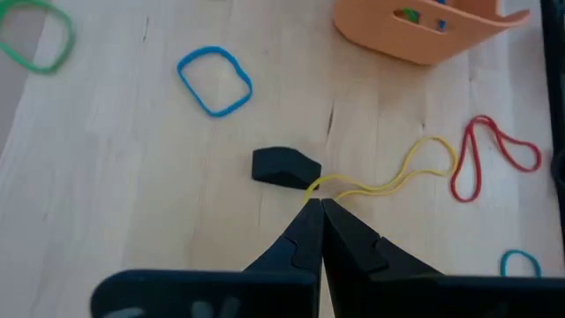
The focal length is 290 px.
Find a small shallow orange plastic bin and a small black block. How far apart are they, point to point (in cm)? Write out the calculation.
Small shallow orange plastic bin: pixel (369, 20), depth ≈ 22.4 cm
Small black block: pixel (283, 168), depth ≈ 21.0 cm
Difference in the image plane ≈ 13.4 cm
Depth difference = 22.4 − 21.0 = 1.4 cm
Distance = √(difference in the image plane² + depth difference²) = √(13.4² + 1.4²) = 13.5 cm
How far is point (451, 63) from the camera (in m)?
0.277
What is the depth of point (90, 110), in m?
0.213
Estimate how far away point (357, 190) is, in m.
0.234
